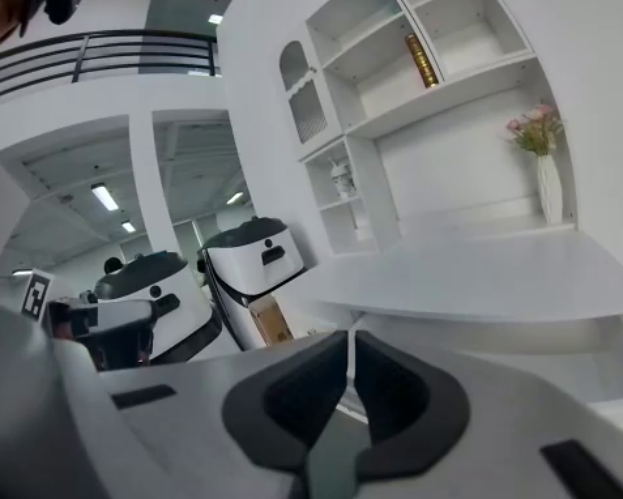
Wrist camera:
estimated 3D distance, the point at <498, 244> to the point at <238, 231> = 123.9 centimetres.
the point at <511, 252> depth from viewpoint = 35.9 centimetres.
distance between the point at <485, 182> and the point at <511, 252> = 36.8 centimetres.
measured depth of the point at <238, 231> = 117.6 centimetres.
